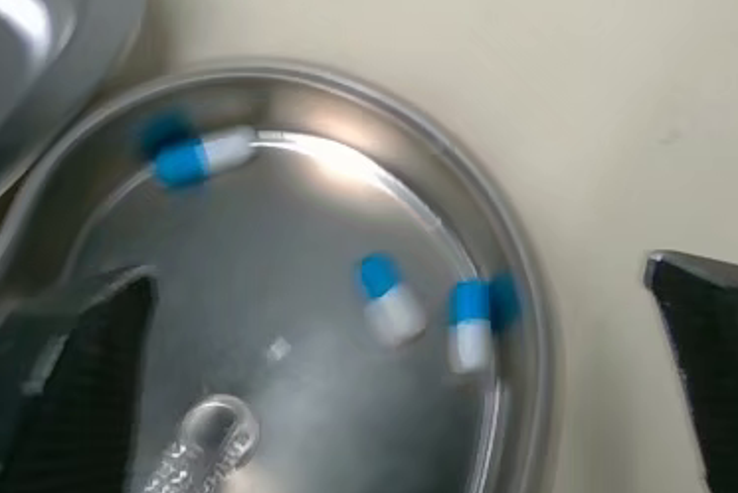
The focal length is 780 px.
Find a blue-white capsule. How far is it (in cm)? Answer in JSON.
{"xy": [394, 311], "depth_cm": 16.2}
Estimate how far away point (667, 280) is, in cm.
9.7
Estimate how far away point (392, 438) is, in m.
0.15
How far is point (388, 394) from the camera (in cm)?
15.6
